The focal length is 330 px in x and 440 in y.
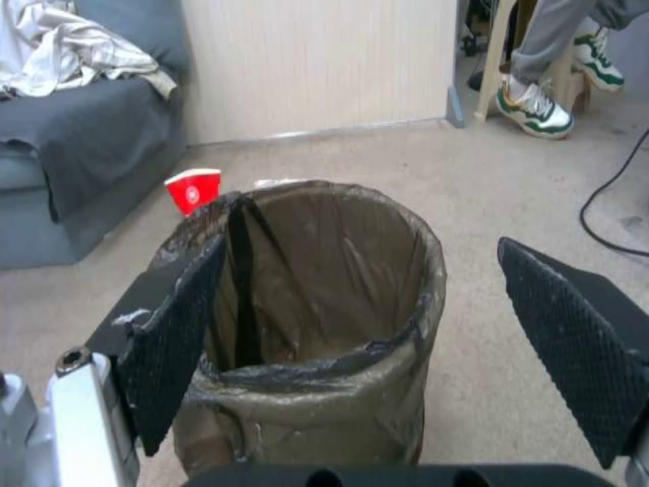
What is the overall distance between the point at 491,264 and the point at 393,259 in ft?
1.426

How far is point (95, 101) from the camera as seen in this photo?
870 mm

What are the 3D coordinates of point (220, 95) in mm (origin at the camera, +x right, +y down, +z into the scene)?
(-430, -477, 1377)

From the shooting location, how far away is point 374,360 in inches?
8.55

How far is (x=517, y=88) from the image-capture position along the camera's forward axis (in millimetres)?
1165

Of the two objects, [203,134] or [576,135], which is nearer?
[576,135]

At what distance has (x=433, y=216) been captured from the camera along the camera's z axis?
86.4 centimetres

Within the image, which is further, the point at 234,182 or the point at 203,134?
the point at 203,134

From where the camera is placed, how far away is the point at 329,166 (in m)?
1.173

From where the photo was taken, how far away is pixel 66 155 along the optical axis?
750mm

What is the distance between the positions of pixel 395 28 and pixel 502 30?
0.405 meters

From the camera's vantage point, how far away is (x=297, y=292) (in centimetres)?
43.0

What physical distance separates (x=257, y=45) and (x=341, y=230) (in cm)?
113.1

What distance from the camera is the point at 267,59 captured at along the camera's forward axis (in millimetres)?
1337

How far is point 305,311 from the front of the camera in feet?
1.453

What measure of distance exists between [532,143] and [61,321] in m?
1.438

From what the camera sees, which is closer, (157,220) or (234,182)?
(157,220)

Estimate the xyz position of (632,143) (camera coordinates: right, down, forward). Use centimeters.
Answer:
(104.4, -26.2, 110.3)

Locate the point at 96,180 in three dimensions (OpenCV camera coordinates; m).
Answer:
(-0.586, -0.130, 0.848)

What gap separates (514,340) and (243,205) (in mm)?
464

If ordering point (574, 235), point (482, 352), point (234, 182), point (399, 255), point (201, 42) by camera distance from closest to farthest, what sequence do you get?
point (399, 255), point (482, 352), point (574, 235), point (234, 182), point (201, 42)

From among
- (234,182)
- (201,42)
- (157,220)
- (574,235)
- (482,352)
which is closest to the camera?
(482,352)

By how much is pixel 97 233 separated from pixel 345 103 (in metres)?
0.980
